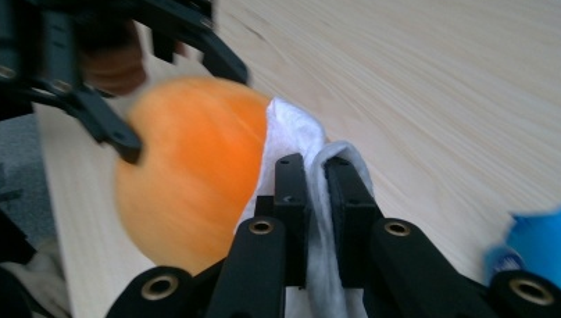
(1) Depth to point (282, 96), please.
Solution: ~304 mm
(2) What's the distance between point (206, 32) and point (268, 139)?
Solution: ~101 mm
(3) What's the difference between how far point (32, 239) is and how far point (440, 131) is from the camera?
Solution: ~744 mm
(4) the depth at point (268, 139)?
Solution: ~113 mm
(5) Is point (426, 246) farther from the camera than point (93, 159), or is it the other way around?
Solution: Point (93, 159)
